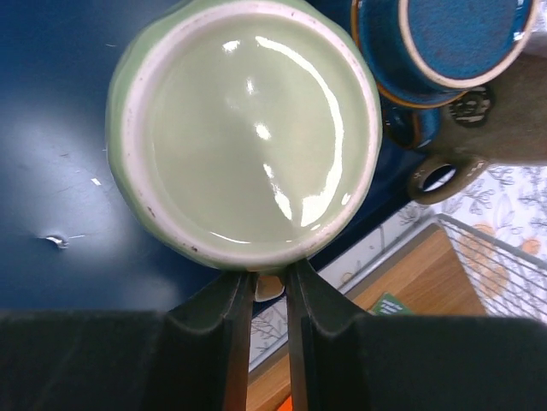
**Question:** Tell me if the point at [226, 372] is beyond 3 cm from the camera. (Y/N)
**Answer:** Y

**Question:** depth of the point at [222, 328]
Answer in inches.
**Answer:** 2.4

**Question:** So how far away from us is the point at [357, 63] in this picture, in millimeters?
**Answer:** 91

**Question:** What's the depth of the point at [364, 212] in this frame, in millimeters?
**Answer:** 208

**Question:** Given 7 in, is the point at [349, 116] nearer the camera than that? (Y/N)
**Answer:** Y

